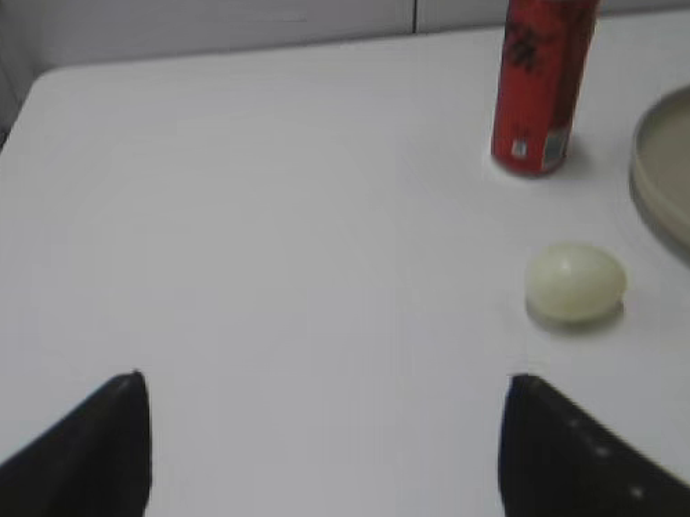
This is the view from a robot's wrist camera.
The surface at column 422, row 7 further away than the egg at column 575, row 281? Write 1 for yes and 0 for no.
1
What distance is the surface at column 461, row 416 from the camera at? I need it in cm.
38.9
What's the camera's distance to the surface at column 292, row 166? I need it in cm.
55.7
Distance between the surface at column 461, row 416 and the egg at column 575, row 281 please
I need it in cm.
10.5
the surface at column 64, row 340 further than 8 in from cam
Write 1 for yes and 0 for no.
1
